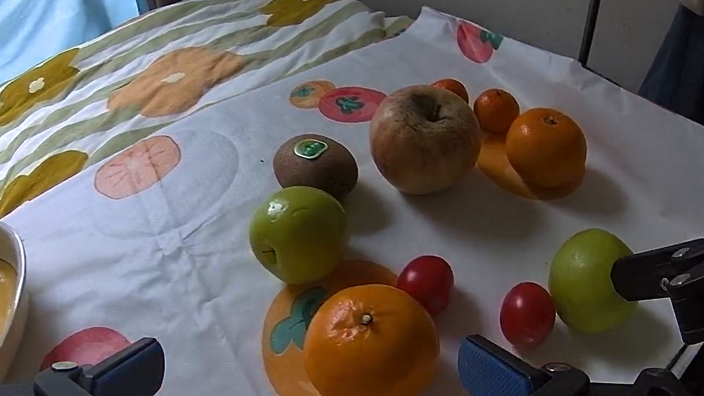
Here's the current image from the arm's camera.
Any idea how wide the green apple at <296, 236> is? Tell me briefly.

roughly 54mm

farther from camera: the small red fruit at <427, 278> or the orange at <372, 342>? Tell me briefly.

The small red fruit is further away.

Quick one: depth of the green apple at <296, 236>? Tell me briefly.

Close to 240mm.

